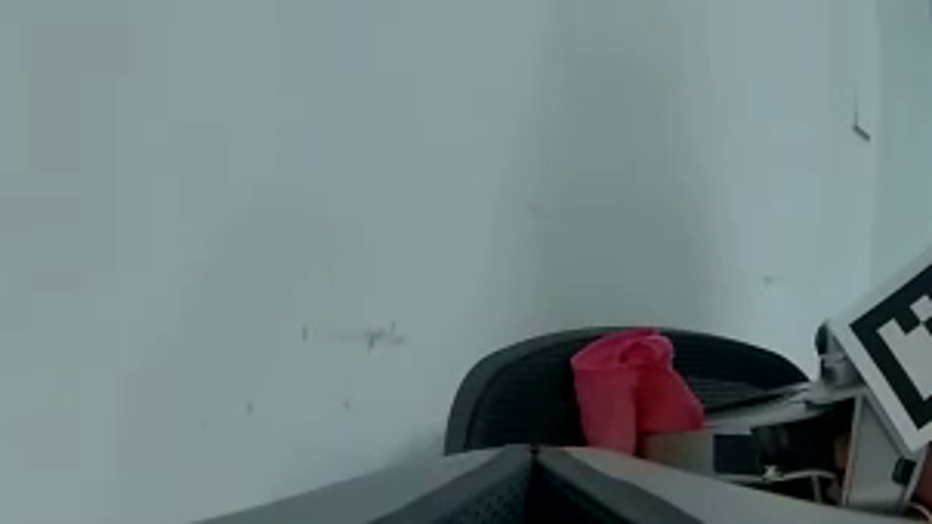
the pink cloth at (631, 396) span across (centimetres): 5.3
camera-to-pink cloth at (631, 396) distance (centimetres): 23.6
